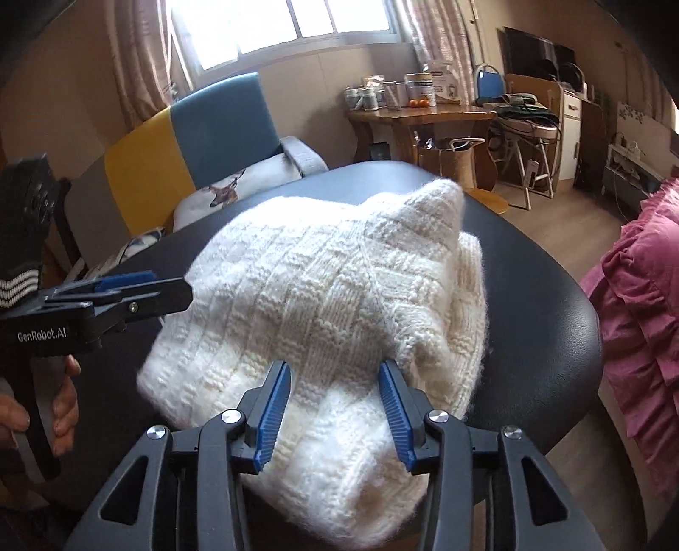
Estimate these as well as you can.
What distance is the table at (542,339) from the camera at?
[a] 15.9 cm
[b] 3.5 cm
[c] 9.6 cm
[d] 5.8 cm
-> [a] 15.9 cm
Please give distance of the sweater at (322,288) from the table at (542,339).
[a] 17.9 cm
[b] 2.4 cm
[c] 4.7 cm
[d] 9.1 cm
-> [a] 17.9 cm
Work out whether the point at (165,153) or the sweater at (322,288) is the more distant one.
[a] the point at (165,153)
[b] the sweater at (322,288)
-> [a] the point at (165,153)
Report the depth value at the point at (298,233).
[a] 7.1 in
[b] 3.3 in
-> [a] 7.1 in
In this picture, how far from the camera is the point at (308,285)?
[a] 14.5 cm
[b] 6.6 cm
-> [a] 14.5 cm
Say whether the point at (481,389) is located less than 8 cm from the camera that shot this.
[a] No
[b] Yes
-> [a] No
